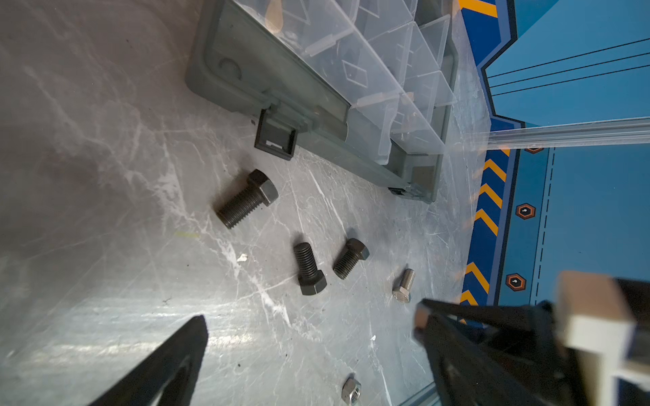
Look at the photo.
- Tell me whether the black screw seen at (260, 192) needs to go down or up in the image to reach the silver bolt seen at (403, 291).
- Down
- depth check: moving the black screw seen at (260, 192) to the silver bolt seen at (403, 291), does it go closer to the camera or farther from it?
- Farther
- Keeping the silver bolt seen at (403, 291) where it is, which way must the black screw seen at (260, 192) be moved to reach it, right or left?
- Right
